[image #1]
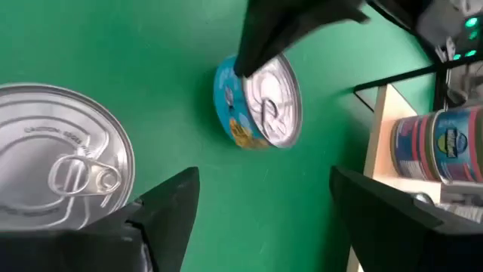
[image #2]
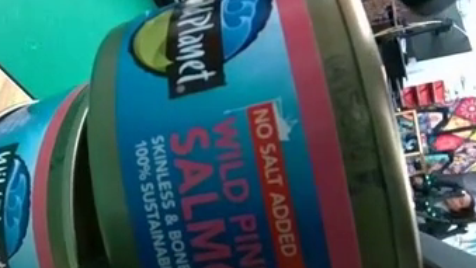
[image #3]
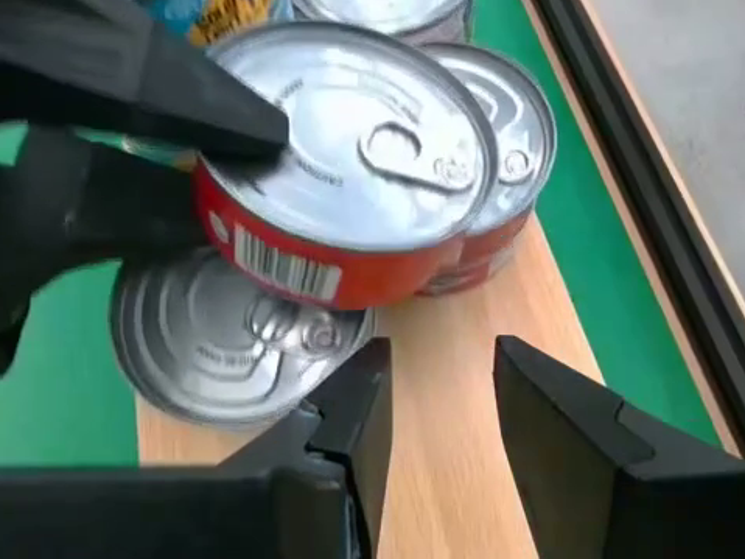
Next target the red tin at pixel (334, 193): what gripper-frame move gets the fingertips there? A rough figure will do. Left 2 cm, up 3 cm and forward 3 cm.
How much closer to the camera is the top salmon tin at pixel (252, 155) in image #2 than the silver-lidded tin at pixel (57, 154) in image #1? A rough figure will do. 6 cm.
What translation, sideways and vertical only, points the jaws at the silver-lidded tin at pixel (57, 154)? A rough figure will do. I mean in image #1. Left 11 cm and up 0 cm.
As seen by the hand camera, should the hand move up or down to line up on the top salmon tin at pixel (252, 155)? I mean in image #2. Up.
